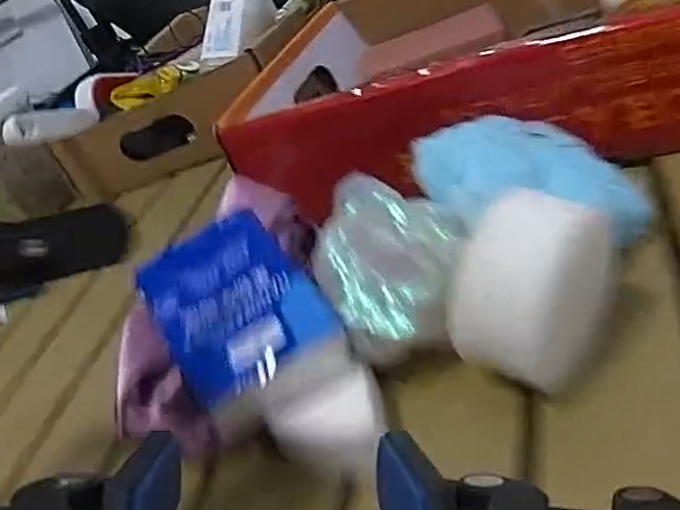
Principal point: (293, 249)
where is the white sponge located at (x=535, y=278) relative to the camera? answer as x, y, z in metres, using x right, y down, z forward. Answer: (0.074, 0.001, 0.201)
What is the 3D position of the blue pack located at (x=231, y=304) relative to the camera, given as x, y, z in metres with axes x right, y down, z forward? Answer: (-0.016, 0.010, 0.246)
